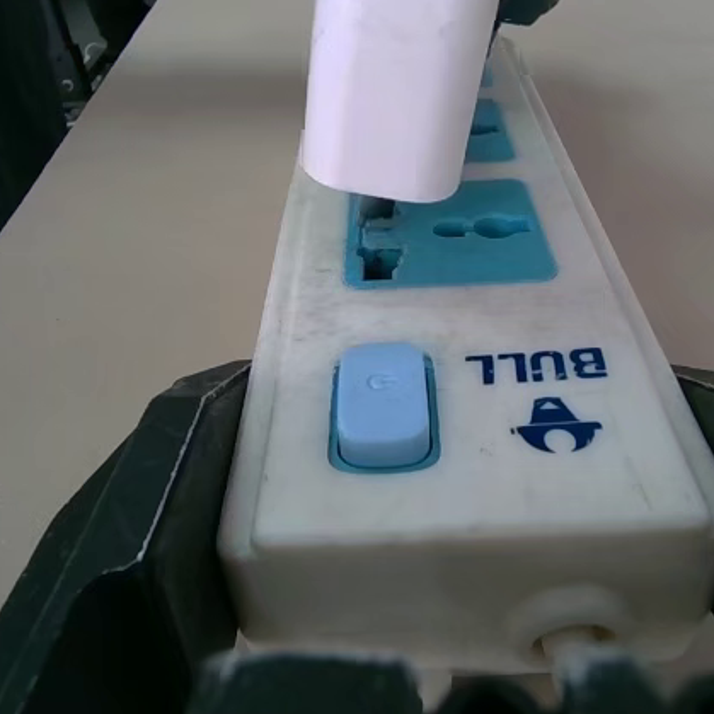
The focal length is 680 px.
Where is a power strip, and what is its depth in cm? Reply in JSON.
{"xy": [476, 474], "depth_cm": 7.0}
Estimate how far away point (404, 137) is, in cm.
7.9
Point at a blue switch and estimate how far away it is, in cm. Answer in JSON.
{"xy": [382, 414], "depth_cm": 7.3}
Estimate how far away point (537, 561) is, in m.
0.067
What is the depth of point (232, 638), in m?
0.070
